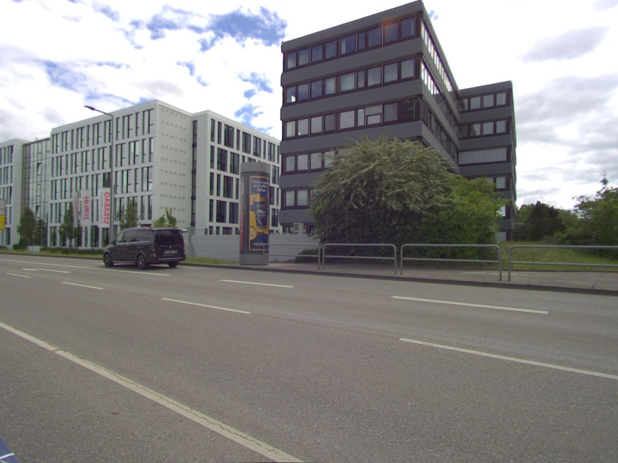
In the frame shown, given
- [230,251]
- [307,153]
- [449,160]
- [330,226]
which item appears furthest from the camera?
[307,153]

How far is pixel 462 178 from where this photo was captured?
60.5 ft

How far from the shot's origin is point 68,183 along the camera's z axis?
5483 cm

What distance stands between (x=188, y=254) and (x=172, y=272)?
1.28 meters

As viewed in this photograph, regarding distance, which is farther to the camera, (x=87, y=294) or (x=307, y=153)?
(x=307, y=153)

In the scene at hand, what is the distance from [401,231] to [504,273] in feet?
17.7

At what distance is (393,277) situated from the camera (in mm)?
12722

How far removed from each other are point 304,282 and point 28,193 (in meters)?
73.3

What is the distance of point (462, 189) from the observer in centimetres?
1714

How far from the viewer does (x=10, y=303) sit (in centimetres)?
846

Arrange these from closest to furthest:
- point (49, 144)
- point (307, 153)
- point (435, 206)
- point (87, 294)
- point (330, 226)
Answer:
1. point (87, 294)
2. point (435, 206)
3. point (330, 226)
4. point (307, 153)
5. point (49, 144)

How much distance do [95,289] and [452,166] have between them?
1522 centimetres

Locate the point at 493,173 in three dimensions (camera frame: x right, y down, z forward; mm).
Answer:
(22399, -6939, 48789)

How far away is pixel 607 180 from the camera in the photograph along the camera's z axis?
18.0 meters

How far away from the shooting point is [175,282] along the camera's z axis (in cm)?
1219

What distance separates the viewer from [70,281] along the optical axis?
12.8m

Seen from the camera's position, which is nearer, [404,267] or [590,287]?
[590,287]

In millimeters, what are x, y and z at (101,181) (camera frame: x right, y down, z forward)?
(-28440, -6733, 50988)

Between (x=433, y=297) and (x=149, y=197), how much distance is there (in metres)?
44.6

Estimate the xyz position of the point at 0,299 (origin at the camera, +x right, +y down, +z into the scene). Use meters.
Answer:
(-7.56, 1.63, 8.94)

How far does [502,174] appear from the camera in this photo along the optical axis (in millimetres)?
48424

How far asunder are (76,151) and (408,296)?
5937 cm

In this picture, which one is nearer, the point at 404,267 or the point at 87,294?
the point at 87,294
